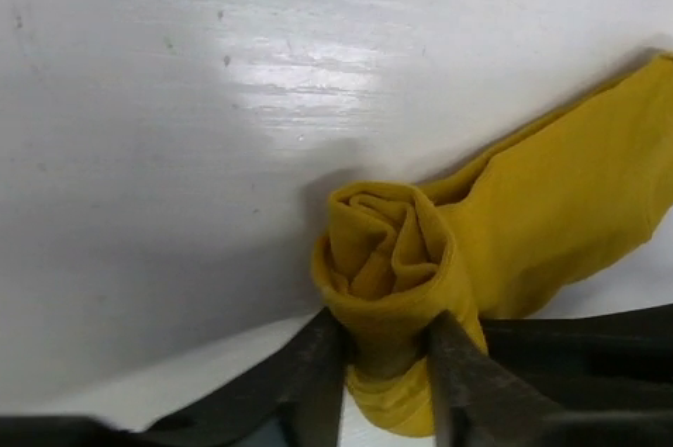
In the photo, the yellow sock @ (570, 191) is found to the right of the gripper.
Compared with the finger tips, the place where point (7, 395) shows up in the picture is lower.
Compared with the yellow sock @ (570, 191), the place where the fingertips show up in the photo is lower.
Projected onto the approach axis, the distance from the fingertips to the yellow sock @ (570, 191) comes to 0.05m.
